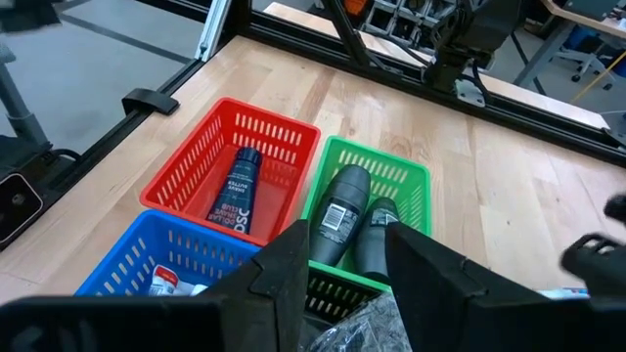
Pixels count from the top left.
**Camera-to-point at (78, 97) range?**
1.451 m

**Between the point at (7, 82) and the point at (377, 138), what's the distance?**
0.738 m

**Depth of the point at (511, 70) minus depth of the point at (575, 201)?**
2.321 m

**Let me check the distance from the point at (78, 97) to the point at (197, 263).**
1.622 m

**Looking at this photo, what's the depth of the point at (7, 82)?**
0.626 m

